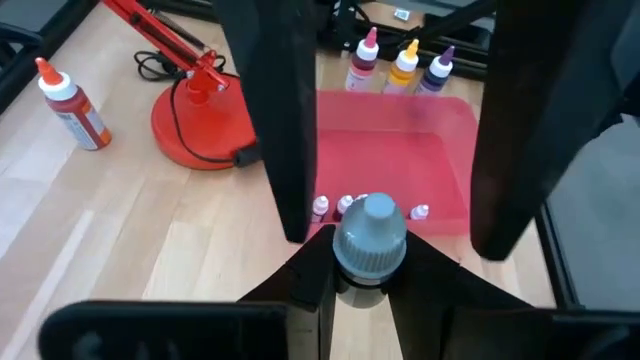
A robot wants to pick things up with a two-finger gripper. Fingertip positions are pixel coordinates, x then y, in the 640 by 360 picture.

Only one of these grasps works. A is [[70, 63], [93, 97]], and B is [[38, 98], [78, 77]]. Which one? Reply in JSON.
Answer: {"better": "B", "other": "slips"}

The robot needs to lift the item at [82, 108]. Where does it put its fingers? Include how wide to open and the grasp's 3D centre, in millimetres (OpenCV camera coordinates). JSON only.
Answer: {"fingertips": [[17, 86], [95, 91]], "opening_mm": 68, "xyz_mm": [-266, -94, 321]}

